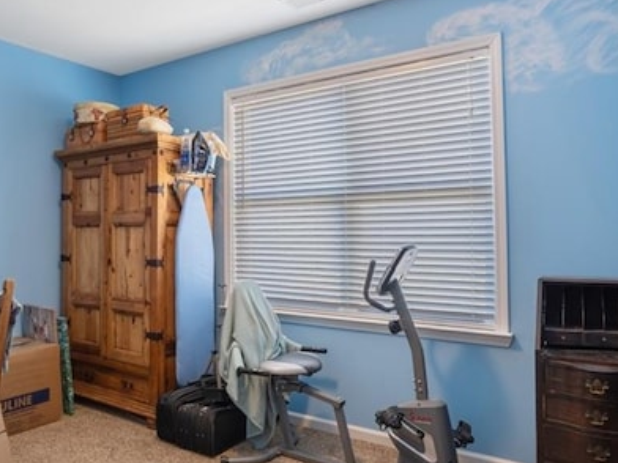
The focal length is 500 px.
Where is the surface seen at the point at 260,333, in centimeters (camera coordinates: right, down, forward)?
(-29, 59, 290)

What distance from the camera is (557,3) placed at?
2681 mm

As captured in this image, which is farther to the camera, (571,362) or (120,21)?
(120,21)

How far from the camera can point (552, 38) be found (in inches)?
106

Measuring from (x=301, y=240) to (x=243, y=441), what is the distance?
1.33 meters

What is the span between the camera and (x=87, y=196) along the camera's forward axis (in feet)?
11.9

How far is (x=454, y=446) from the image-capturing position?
2.44 m

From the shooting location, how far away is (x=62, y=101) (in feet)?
12.6

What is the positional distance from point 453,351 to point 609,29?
175cm

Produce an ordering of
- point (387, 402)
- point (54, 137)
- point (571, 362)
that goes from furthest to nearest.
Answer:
1. point (54, 137)
2. point (387, 402)
3. point (571, 362)

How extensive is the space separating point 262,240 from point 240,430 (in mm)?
1288

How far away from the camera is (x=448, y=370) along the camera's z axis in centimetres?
289

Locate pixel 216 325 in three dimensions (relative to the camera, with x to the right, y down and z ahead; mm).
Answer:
(-688, 693, 3628)

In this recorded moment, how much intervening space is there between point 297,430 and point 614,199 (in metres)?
2.19

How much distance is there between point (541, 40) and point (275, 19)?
5.10ft

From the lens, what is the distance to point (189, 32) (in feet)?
11.3

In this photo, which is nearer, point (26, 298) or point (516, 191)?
point (516, 191)

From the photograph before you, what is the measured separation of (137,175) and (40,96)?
46.5 inches

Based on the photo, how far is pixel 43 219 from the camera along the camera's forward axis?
3.68 metres

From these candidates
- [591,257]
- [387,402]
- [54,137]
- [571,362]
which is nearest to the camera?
[571,362]

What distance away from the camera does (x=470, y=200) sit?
288cm

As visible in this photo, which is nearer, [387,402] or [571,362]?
[571,362]

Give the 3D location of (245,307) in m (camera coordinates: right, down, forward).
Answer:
(-0.38, 0.45, 2.89)
